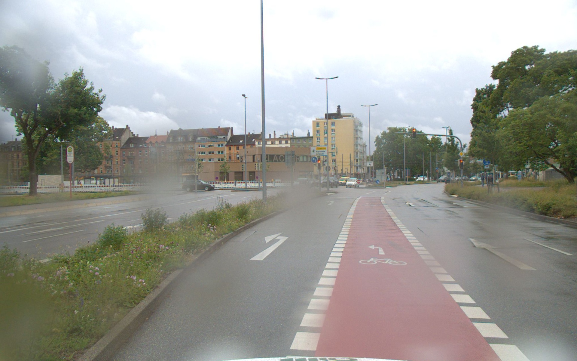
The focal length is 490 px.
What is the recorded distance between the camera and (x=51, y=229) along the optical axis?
1671cm

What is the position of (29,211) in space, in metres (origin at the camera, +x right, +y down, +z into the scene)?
(-13.75, 1.66, 25.27)

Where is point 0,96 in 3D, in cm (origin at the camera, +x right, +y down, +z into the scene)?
(-2120, -559, 3513)

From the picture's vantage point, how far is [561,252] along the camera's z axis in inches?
415

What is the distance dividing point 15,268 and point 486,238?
11.1 m

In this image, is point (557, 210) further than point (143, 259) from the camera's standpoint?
Yes

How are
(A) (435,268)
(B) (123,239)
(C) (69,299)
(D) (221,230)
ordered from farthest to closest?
(D) (221,230)
(B) (123,239)
(A) (435,268)
(C) (69,299)

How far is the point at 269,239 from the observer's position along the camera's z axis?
40.5 feet

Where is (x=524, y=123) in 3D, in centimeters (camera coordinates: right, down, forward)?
(2113, -467, 4430)

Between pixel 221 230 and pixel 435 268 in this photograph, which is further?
pixel 221 230

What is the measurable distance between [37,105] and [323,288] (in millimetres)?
37289

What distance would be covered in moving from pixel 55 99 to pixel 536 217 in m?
33.5

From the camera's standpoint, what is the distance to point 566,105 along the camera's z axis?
1736 cm

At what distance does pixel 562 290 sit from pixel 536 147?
3893cm

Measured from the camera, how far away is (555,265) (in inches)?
351

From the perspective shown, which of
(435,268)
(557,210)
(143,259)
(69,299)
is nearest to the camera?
(69,299)

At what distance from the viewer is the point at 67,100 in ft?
123

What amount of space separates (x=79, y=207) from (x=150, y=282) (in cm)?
2584

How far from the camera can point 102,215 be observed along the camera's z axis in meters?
24.2

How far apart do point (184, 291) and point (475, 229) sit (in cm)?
1148

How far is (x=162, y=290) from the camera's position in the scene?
6.31 metres

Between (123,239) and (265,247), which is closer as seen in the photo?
(123,239)

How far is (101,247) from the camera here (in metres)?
9.74
